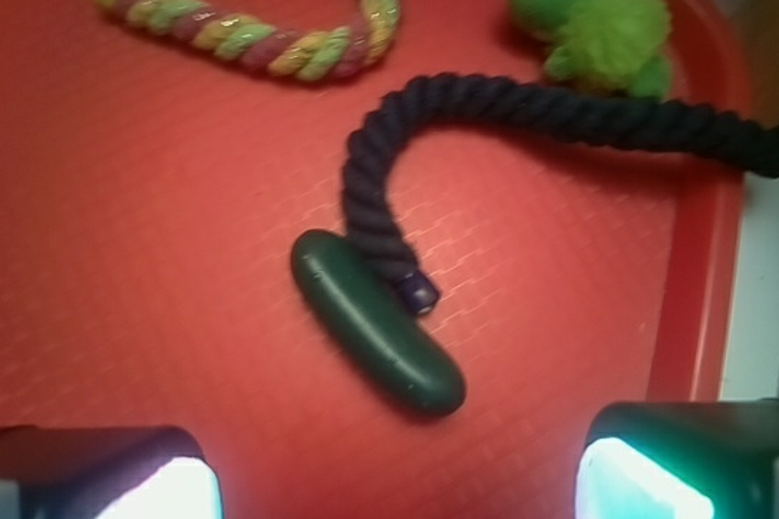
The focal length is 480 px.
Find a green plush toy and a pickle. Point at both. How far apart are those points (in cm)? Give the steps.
Green plush toy: pixel (594, 20), depth ≈ 16.4 cm
Pickle: pixel (378, 321), depth ≈ 15.1 cm
Offset across the image ≈ 13.2 cm
Depth offset = 16.4 - 15.1 = 1.3 cm
Distance = √(offset across the image² + depth offset²) = √(13.2² + 1.3²) = 13.3 cm
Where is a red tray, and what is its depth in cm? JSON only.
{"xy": [115, 255], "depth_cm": 17.0}
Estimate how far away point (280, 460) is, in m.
0.159
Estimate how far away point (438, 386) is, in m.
0.148
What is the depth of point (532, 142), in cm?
18.5
